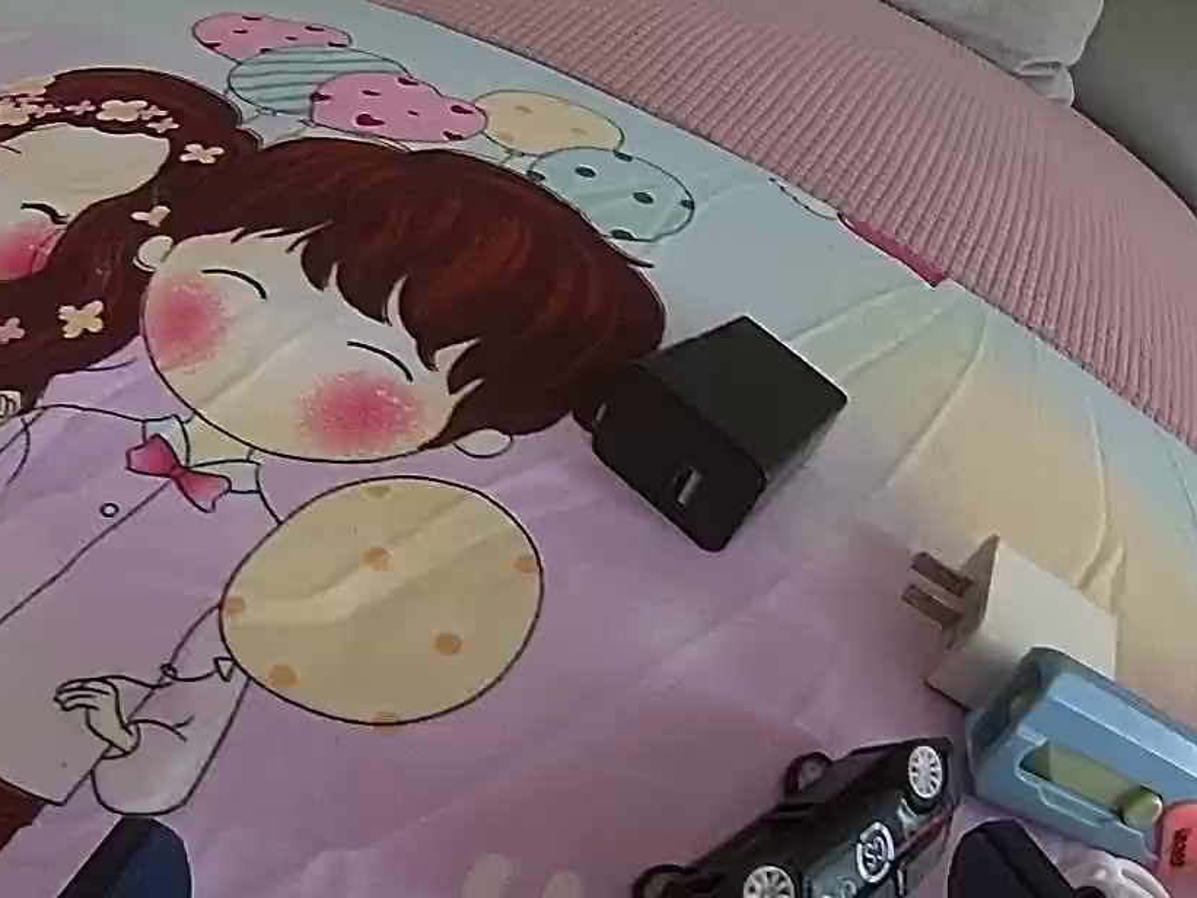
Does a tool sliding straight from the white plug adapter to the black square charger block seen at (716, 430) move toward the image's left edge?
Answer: yes
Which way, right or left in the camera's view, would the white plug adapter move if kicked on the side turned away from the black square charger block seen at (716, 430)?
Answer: left
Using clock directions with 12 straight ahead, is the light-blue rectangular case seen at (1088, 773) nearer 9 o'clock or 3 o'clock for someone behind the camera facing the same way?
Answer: 3 o'clock
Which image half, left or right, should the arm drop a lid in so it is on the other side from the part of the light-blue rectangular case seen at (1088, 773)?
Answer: left
